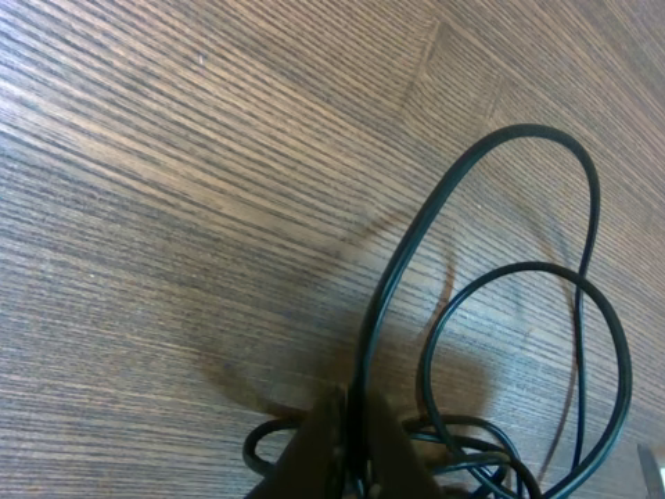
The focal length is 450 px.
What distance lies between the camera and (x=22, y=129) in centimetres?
11.0

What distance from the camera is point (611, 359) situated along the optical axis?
0.767ft

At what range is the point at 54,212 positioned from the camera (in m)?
0.114

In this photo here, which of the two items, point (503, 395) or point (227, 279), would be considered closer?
point (227, 279)

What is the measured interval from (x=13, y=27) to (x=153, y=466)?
0.118 meters

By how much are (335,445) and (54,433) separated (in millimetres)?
88

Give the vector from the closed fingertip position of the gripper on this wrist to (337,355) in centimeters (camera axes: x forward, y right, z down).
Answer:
(6.0, -0.3, 0.2)

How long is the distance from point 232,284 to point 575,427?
0.648 ft

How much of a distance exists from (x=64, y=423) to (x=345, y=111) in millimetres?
120

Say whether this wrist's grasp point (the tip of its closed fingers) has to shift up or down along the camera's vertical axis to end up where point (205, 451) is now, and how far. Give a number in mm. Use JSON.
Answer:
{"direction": "down", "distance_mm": 27}

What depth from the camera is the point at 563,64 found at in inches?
7.61

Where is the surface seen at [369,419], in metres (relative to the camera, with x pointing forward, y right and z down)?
(0.076, 0.006, 0.029)

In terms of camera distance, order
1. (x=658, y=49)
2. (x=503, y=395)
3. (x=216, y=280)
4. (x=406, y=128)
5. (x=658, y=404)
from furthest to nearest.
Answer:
(x=658, y=404) → (x=658, y=49) → (x=503, y=395) → (x=406, y=128) → (x=216, y=280)

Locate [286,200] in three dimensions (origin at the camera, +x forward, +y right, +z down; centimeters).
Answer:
(14.1, -1.4, -1.5)

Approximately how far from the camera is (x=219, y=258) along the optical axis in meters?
0.134

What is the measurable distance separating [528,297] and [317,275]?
10.6 centimetres

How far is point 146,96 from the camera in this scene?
0.121 m

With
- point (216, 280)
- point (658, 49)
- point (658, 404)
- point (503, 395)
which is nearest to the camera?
point (216, 280)

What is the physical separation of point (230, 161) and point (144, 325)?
52mm

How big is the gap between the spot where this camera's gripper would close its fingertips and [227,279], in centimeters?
5.9

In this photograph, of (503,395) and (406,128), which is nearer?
(406,128)

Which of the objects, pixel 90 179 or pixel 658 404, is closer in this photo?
pixel 90 179

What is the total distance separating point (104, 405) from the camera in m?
0.124

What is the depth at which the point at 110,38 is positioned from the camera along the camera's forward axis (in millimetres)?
116

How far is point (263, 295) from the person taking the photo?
0.463ft

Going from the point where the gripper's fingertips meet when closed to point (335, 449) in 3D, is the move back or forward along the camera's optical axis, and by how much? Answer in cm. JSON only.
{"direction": "back", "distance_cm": 2.4}

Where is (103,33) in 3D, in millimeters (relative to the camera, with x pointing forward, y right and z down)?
(115, -57, -54)
